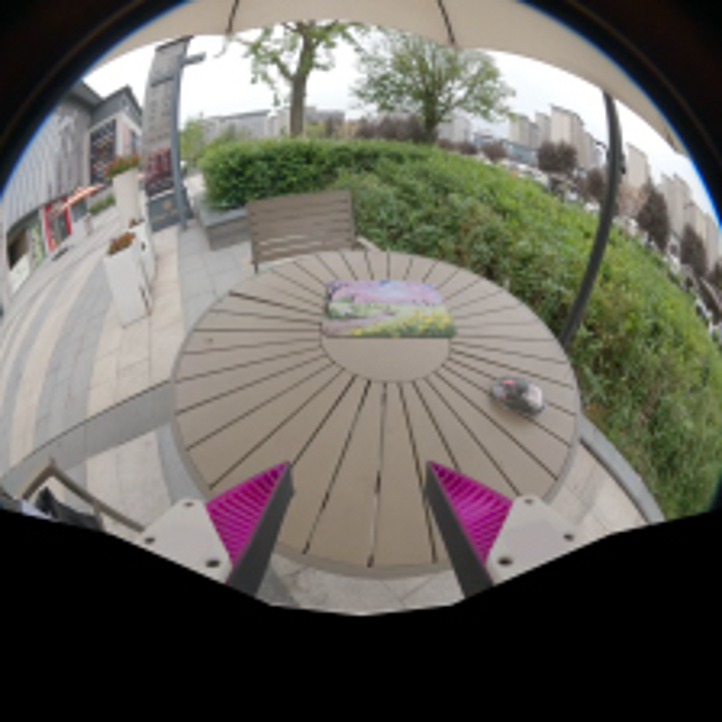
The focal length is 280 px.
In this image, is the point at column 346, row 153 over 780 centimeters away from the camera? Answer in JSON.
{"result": false}
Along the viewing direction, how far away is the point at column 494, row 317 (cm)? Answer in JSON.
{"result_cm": 62}
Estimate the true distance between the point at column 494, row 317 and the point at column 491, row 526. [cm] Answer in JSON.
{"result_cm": 63}
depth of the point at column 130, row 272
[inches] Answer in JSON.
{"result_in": 65}
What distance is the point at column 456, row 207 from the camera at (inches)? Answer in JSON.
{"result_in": 80}
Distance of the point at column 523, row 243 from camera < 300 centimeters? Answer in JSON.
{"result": true}
